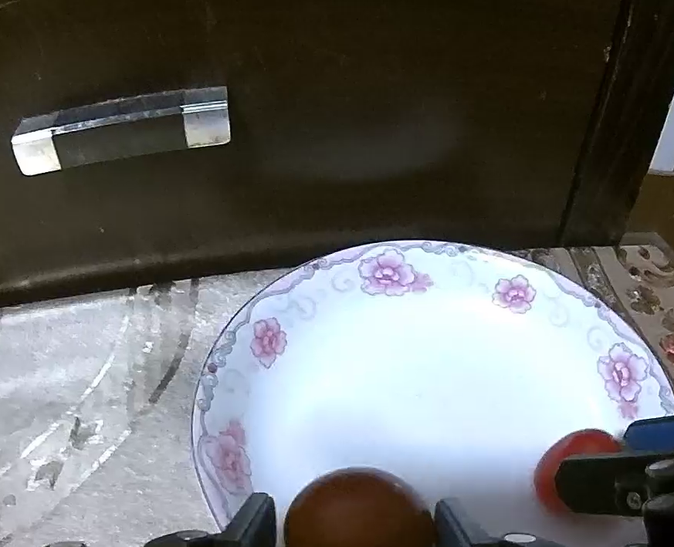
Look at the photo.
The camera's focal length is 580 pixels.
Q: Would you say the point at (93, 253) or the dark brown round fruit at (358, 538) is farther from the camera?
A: the point at (93, 253)
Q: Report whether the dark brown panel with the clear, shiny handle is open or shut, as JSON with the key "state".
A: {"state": "shut"}
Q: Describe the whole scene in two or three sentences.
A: A white plate with a pink floral border sits on a patterned, greyish surface in front of a dark brown panel with a clear, shiny handle. A glossy brown round object is at the bottom edge between dark gripper fingers, and a red round object is on the right side of the plate, partly hidden by a dark gripper-like part.
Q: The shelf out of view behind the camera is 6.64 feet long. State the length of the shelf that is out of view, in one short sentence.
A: The shelf is 6.64 feet long.
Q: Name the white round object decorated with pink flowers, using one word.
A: Plate
